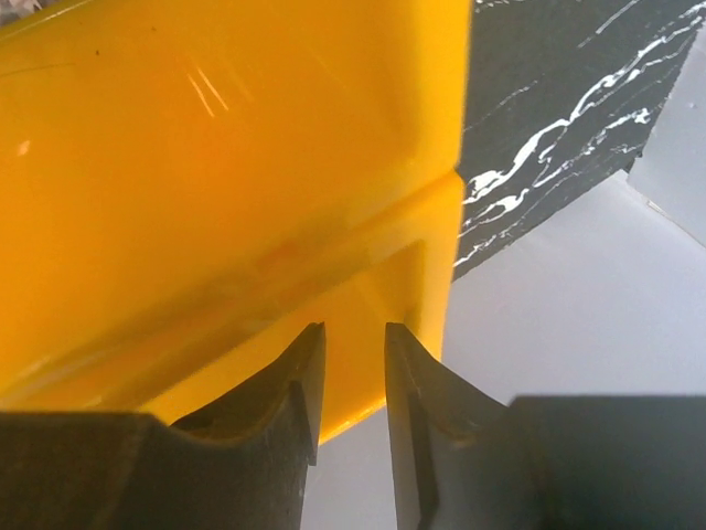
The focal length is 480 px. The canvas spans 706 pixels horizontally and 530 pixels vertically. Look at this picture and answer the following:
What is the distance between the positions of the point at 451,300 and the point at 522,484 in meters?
0.34

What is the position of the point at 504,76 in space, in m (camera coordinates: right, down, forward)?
(0.063, -0.079, 0.199)

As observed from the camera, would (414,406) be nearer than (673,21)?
Yes

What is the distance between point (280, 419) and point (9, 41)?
9.7 centimetres

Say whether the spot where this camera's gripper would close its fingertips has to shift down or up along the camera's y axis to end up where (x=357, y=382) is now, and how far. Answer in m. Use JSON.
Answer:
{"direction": "down", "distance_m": 0.023}

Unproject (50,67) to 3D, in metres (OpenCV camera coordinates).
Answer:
(-0.068, -0.044, 0.107)

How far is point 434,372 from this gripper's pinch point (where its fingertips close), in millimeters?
53

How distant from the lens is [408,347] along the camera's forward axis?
0.378ft

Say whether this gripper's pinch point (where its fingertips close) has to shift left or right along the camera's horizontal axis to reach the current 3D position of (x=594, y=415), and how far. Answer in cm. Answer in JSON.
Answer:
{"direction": "right", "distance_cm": 1.6}

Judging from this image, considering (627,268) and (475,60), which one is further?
(627,268)

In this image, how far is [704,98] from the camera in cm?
28.1

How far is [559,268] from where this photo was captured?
14.38 inches

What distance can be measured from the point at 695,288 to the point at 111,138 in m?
0.38

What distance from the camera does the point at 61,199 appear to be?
0.12 m

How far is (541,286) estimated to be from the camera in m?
0.36

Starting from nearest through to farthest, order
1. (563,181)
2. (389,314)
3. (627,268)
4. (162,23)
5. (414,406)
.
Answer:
(414,406) < (162,23) < (389,314) < (563,181) < (627,268)

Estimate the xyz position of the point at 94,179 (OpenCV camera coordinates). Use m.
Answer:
(-0.063, -0.021, 0.117)

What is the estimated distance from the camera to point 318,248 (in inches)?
4.72

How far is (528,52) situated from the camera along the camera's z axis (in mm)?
195

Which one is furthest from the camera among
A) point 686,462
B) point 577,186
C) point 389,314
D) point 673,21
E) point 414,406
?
point 577,186

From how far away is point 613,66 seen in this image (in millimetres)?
237

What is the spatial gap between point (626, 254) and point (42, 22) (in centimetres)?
38.1

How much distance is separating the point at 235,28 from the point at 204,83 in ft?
0.05

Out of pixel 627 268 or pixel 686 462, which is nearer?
pixel 686 462

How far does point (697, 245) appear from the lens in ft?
1.16

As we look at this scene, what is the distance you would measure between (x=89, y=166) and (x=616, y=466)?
0.407 ft

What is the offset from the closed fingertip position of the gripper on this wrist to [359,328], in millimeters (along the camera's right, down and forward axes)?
(2, 2, 24)
